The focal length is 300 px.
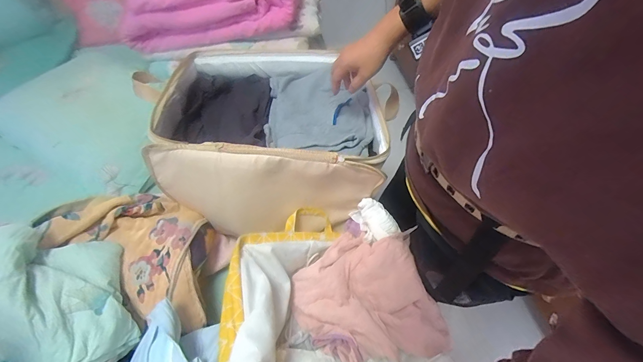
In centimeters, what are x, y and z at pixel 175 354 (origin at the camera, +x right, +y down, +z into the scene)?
(-21.6, 25.7, 44.6)

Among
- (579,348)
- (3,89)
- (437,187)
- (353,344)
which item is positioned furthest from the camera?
(3,89)

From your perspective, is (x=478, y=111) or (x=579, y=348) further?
(x=478, y=111)

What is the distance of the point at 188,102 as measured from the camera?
0.713 metres

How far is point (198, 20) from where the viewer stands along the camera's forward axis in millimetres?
752

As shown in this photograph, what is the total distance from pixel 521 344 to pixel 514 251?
714 millimetres

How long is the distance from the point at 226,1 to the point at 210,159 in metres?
0.461

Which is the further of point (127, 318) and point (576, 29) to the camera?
point (127, 318)

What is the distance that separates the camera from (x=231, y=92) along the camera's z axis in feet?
2.471

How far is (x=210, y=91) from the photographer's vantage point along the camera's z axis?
73.8 cm

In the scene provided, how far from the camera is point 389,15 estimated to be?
0.466 meters

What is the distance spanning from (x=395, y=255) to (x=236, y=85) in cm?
55.0

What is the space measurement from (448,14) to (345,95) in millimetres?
439

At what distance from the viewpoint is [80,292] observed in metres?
0.454

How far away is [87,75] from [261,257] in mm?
724

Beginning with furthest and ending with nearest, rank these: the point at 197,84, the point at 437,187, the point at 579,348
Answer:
the point at 197,84
the point at 437,187
the point at 579,348

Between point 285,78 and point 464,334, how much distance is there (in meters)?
0.905

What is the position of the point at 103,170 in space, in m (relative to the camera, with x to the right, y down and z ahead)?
(-0.551, -0.027, 0.760)

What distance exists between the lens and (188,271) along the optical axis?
1.832 feet

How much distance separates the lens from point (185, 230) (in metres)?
0.579

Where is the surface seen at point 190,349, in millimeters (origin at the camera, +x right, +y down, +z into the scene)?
(-224, 289, 514)

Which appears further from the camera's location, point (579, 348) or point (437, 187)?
point (437, 187)

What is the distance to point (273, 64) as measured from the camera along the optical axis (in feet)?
2.410
